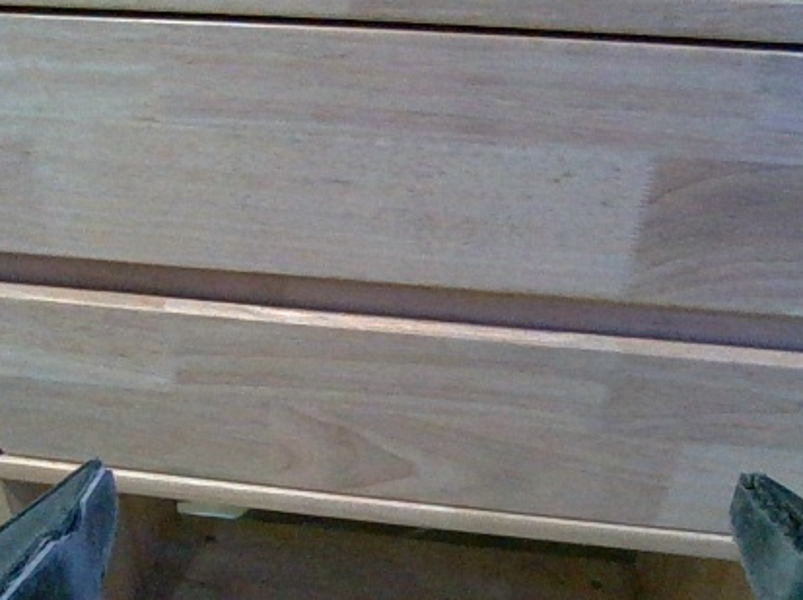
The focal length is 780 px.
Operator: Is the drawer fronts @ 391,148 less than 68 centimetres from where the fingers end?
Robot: Yes.
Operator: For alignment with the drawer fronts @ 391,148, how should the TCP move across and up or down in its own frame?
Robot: Right: 1.0 centimetres, down: 3.8 centimetres.
